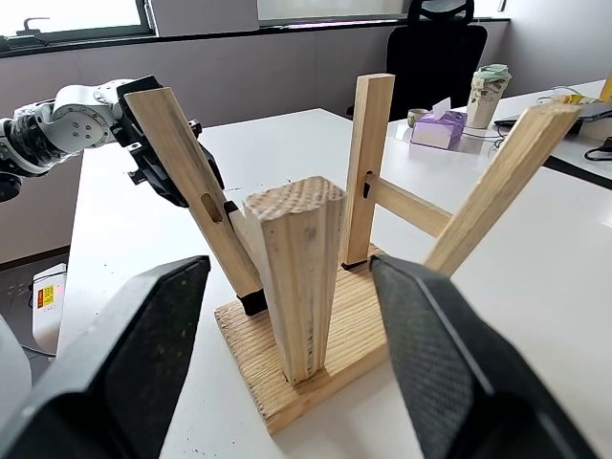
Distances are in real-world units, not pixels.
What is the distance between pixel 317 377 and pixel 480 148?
0.692m

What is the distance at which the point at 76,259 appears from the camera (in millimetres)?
427

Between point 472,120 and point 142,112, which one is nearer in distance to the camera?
point 142,112

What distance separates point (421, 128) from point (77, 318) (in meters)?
0.762

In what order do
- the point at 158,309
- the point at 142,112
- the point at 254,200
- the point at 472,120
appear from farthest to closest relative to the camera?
1. the point at 472,120
2. the point at 142,112
3. the point at 254,200
4. the point at 158,309

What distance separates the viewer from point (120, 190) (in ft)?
1.914

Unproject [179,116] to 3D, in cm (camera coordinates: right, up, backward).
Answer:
(-9.8, 10.5, -23.4)

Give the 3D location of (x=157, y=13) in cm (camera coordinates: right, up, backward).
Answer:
(-51.4, 83.2, -103.1)

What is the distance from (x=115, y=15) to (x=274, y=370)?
4.630ft

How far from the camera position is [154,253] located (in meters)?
0.428

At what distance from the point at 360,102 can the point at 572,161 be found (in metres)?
0.651

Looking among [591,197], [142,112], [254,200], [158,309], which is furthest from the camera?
[591,197]

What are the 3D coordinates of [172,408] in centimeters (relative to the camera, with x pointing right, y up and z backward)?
(-3.4, -4.3, -7.7)

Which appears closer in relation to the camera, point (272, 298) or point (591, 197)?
point (272, 298)

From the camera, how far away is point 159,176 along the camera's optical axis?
27.0 cm

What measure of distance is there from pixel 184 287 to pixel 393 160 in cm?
66.4

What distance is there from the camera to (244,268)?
0.277m

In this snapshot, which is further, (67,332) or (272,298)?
(67,332)

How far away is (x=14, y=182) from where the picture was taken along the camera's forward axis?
354 mm

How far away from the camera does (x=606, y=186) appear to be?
52.9 cm

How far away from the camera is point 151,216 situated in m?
0.504

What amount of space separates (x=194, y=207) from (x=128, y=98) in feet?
0.304

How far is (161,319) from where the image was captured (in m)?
0.070
